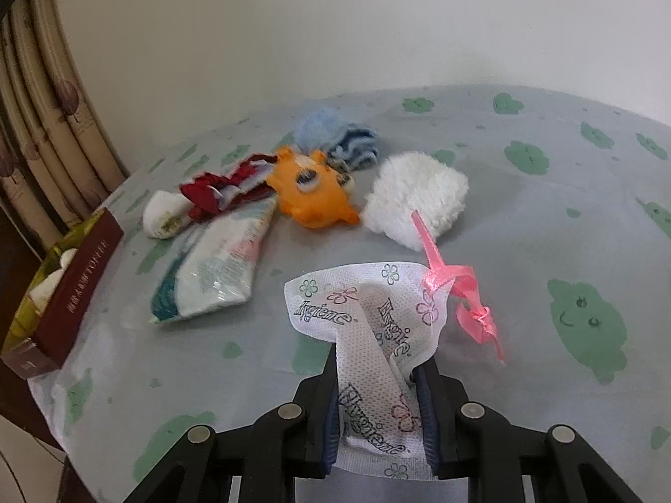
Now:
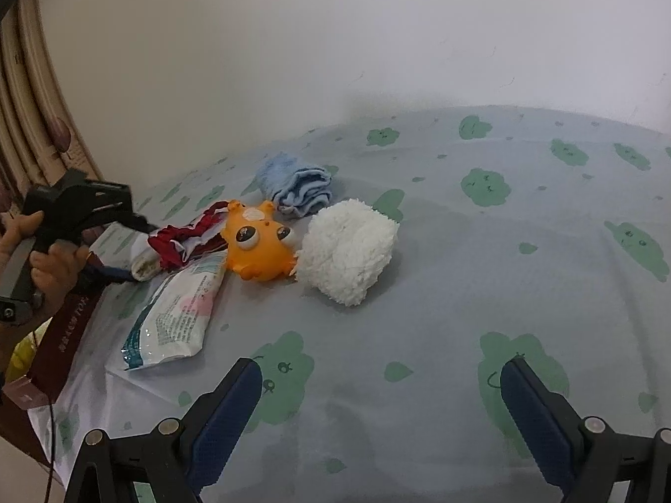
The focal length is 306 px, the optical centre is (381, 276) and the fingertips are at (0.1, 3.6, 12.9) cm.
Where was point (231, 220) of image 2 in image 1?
[281, 166]
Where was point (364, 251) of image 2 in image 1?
[440, 197]
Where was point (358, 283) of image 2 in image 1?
[434, 227]
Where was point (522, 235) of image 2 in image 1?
[567, 201]
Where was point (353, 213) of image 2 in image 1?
[424, 162]
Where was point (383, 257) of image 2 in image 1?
[459, 205]
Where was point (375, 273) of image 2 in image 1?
[450, 219]
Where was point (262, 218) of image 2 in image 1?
[316, 165]
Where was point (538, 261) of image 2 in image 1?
[584, 224]
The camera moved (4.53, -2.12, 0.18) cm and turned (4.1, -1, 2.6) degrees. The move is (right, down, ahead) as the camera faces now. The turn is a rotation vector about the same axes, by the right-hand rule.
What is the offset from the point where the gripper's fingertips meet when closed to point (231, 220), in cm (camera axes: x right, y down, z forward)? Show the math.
Match in image 1: (281, 166)
Lens distortion: too large to triangulate
Depth by eye ≈ 22.5 cm
Right of the camera ≈ -12.2 cm
Down from the camera ≈ -4.6 cm
Offset = (right, down, depth) - fingertips = (-12.2, -4.6, 22.5) - (0.1, 3.6, 12.9) = (-12.3, -8.2, 9.6) cm
Between the fingers? no
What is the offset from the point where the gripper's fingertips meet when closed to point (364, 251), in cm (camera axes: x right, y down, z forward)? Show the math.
Match in image 1: (440, 197)
Lens distortion: small
Without the rotation = (440, 197) rotated by (-4.1, 1, -2.6) degrees = (441, 217)
Parallax in x = 441 - 364 = 77 px
Pixels from centre = 441 - 381 = 60 px
Depth = (focal length * move right - pixels from centre * move ahead) / parallax = (306 * 4.53 - 60 * 0.18) / 77 = (1386.18 - 10.8) / 77 = 1375.38 / 77 = 17.9 cm
Right of the camera = (x - centre x) * depth / focal length = (364 - 381) * 17.9 / 306 = -1.0 cm
Down from the camera = (y - centre y) * depth / focal length = (251 - 276) * 17.9 / 306 = -1.5 cm
Offset = (right, down, depth) - fingertips = (-1.0, -1.5, 17.9) - (0.1, 3.6, 12.9) = (-1.1, -5.1, 5.0) cm
Between the fingers? no
